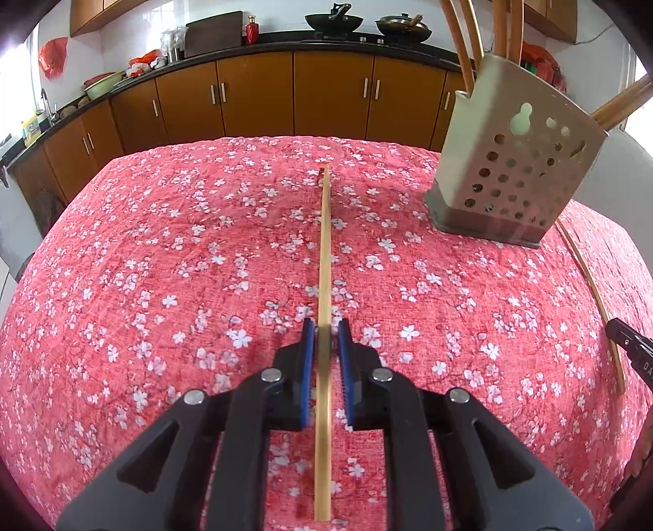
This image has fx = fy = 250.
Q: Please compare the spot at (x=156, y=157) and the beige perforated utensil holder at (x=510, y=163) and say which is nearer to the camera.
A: beige perforated utensil holder at (x=510, y=163)
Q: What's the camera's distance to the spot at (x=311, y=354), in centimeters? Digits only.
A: 9.5
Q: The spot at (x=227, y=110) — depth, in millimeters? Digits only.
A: 1036
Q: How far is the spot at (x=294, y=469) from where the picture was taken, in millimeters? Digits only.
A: 84
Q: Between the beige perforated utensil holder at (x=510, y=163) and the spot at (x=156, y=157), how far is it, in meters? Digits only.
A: 0.393
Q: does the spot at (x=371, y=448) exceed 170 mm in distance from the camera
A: Nope
